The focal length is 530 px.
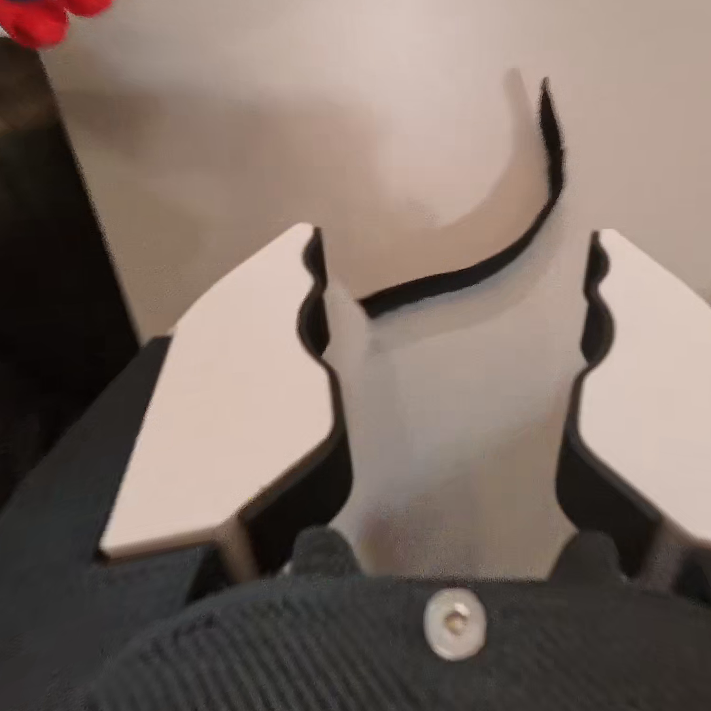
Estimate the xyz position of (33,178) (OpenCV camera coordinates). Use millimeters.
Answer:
(-188, -114, 350)

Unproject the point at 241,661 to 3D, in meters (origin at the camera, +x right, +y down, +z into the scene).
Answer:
(-0.009, 0.026, 0.056)

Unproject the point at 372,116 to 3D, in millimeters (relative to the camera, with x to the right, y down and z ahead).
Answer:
(10, -114, 234)

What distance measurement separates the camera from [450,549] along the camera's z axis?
20.9 centimetres

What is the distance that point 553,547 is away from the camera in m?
0.202

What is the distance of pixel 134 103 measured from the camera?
0.839ft

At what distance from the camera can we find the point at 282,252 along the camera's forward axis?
4.60 inches

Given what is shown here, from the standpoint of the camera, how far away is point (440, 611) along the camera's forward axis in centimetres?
5.7

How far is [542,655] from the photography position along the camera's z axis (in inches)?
2.04

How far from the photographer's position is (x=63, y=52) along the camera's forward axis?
0.266 m

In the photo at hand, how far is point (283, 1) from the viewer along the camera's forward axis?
249mm

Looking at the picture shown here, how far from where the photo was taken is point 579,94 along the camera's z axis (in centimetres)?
21.6
